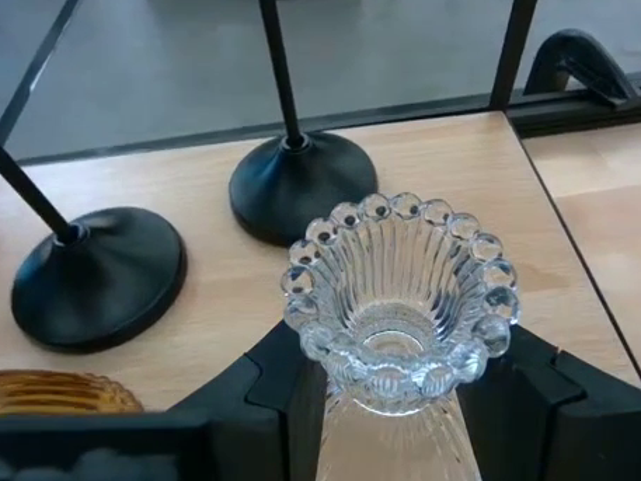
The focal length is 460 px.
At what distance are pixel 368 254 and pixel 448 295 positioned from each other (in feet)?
0.056

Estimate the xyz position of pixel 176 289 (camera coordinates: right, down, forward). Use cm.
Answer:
(-5.9, 2.0, 19.2)

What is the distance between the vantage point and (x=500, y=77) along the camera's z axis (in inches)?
9.70

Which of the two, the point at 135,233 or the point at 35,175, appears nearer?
the point at 135,233

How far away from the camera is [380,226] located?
0.283 feet

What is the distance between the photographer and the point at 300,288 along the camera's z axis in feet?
0.253

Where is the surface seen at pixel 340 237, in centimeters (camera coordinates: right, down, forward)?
(0.4, -0.1, 8.4)

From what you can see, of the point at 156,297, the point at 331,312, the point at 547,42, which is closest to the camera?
the point at 331,312

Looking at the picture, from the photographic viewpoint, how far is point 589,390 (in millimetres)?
61

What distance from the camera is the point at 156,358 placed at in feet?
0.583

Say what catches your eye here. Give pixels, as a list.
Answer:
- clear glass holder [394, 317]

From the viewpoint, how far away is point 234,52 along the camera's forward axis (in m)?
2.032

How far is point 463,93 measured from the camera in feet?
5.487

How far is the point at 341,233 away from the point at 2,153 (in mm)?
132

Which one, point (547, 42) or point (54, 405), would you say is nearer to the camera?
point (54, 405)

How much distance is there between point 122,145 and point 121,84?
0.421m

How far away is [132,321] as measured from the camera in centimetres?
17.9

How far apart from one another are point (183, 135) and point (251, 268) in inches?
64.36
